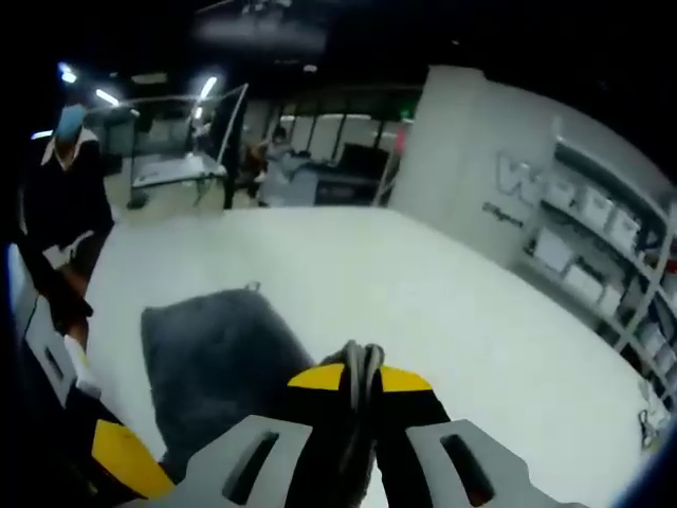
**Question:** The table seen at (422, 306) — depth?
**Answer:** 410mm.

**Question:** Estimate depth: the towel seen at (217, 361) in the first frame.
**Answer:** 173mm.

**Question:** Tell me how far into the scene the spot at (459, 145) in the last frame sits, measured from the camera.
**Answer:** 2317mm.

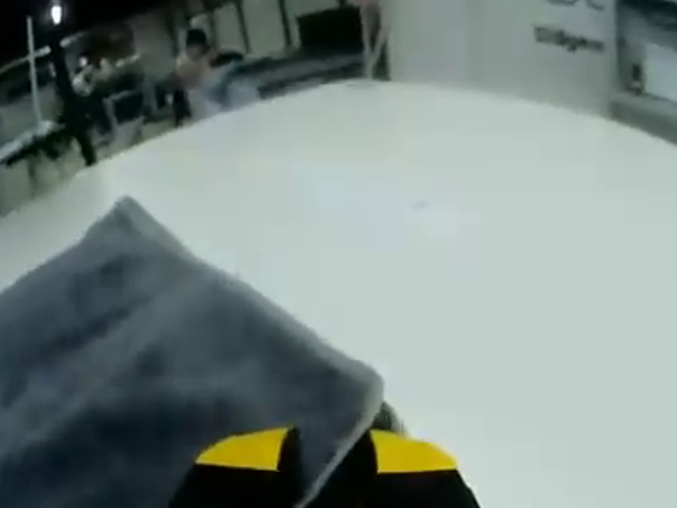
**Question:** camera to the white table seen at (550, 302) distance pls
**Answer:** 195mm.

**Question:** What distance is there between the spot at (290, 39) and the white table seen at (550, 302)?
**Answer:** 4792mm.

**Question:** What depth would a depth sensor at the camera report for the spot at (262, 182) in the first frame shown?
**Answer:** 2661mm.

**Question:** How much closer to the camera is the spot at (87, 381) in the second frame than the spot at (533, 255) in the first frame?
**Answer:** 1623mm.

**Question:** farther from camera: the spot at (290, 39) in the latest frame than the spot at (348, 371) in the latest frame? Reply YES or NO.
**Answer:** YES.

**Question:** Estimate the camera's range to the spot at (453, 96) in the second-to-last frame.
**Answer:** 2135mm.

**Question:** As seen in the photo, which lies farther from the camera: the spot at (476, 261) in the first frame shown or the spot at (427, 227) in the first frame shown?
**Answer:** The spot at (427, 227) in the first frame shown.

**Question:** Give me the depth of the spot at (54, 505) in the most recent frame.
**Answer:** 93mm.

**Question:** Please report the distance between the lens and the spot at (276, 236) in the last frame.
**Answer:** 293mm.

